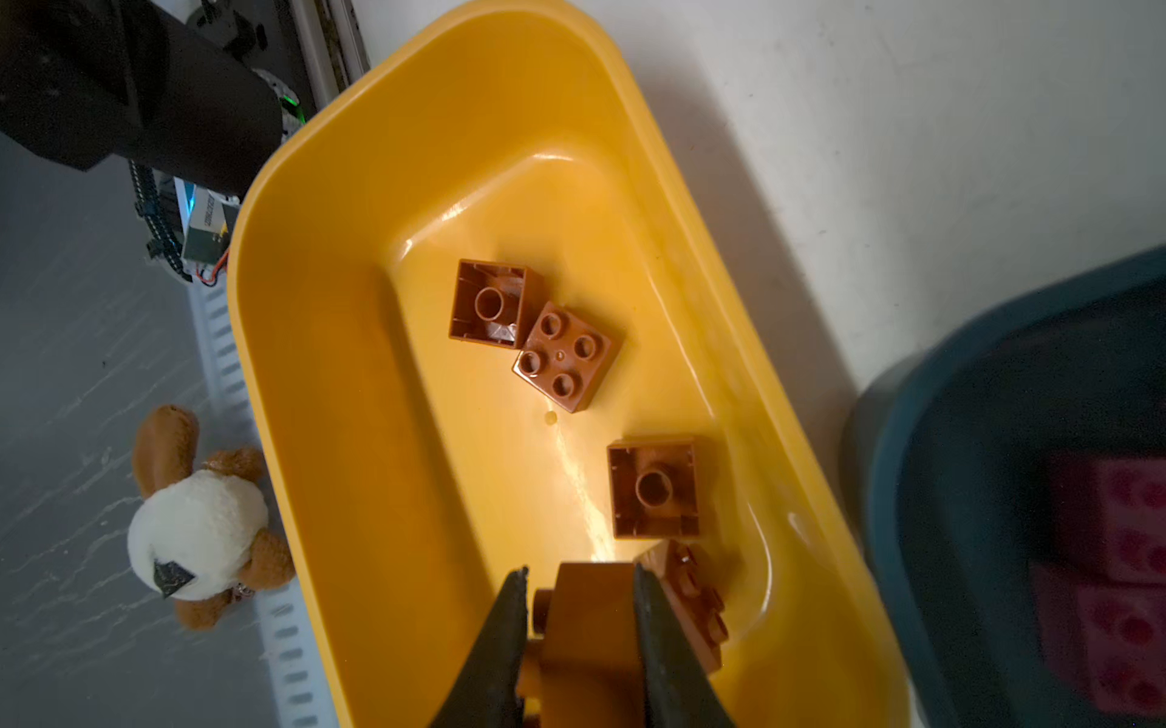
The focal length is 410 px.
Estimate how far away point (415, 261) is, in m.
0.206
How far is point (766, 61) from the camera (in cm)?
16.5
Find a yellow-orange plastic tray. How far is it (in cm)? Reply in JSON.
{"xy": [492, 150], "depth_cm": 18.0}
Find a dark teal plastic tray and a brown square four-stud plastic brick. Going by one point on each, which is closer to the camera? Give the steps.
Dark teal plastic tray: pixel (1046, 377), depth ≈ 13.3 cm
Brown square four-stud plastic brick: pixel (500, 296), depth ≈ 16.6 cm
Depths: 13.3 < 16.6
Closer: dark teal plastic tray
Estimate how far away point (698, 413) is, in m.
0.166
